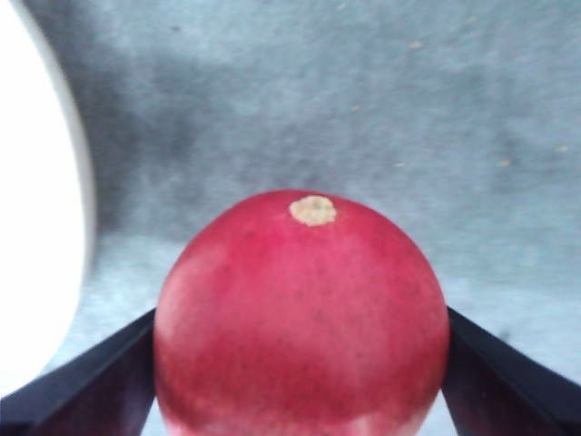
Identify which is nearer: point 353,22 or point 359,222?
point 359,222

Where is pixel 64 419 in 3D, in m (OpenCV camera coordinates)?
(-0.037, 0.032, 0.066)

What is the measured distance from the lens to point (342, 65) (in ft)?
0.42

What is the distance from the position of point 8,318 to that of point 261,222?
0.454ft

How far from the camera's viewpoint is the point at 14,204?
6.01 inches

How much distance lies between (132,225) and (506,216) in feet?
0.43

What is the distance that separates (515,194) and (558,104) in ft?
0.10

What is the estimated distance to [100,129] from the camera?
0.479 ft

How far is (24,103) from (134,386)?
0.355 feet

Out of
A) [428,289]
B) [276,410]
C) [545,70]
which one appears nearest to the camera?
[276,410]

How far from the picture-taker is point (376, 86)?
0.13 meters

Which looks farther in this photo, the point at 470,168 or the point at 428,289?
the point at 470,168

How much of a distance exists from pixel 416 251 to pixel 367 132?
4.7 cm

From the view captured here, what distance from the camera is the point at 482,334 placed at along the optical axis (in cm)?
9.3

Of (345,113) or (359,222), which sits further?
(345,113)

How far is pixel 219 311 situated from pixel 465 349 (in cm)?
5.3

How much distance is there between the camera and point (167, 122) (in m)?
0.14

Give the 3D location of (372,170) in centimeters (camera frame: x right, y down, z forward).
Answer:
(2.5, -1.5, 13.6)

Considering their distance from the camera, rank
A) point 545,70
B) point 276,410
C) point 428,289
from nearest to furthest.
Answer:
point 276,410 → point 428,289 → point 545,70

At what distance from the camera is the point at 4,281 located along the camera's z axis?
0.16 meters

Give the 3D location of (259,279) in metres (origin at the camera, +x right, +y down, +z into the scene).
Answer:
(-0.008, 0.013, 0.084)

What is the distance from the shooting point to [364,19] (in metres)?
0.12

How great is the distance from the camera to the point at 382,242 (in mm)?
96
